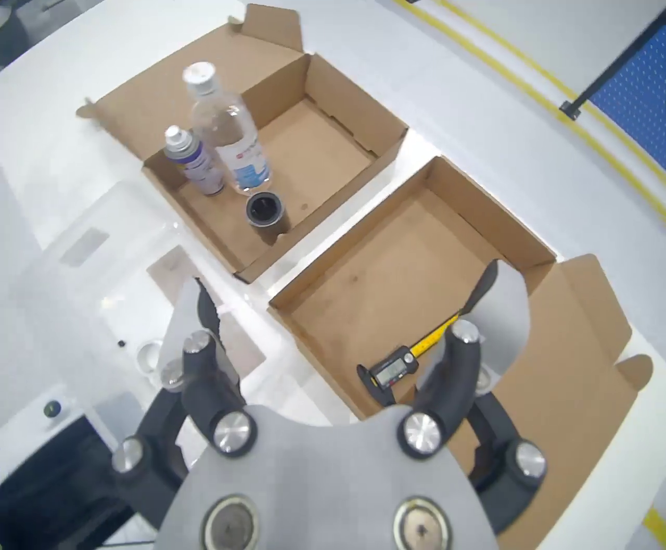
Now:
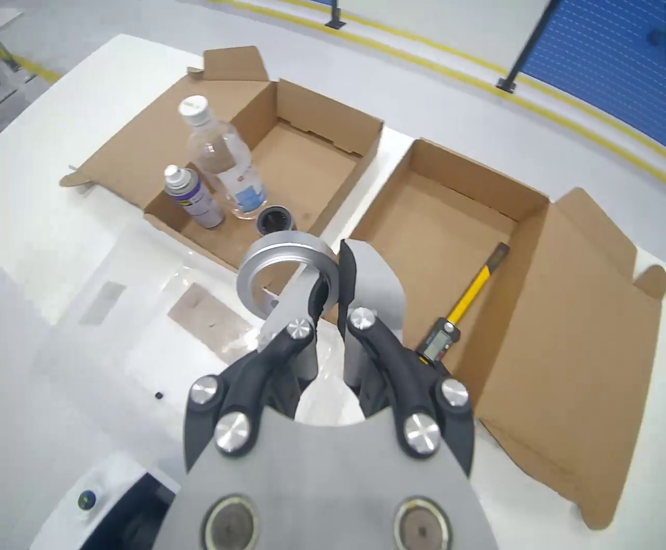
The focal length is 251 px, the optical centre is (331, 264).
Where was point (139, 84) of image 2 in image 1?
[177, 23]
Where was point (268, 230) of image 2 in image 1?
[256, 214]
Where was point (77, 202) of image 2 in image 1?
[87, 136]
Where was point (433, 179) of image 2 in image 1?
[445, 201]
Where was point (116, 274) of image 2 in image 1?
[102, 221]
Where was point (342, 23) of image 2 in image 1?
out of view
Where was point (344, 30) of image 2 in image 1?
[418, 6]
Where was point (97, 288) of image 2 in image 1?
[79, 232]
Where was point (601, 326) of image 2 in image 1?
[564, 401]
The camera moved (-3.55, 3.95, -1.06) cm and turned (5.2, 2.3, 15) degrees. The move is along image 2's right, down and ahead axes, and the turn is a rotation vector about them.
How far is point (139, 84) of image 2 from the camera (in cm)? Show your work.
Match in image 1: (177, 23)
Lens distortion: too large to triangulate
Depth ≈ 52.8 cm
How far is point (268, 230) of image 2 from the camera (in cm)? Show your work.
Match in image 1: (256, 214)
Lens distortion: small
With the camera's turn undone = (256, 214) rotated by (-5.2, -2.3, -15) degrees = (238, 259)
Parallax in x = 238 - 268 = -30 px
Pixels from centre = 238 - 331 = -93 px
Depth = (focal length × move right - pixels from centre × move ahead) / parallax = (251 × (-3.55) - (-93) × (-1.06)) / (-30) = (-891.05 - 98.58) / (-30) = -989.63 / (-30) = 33.0 cm
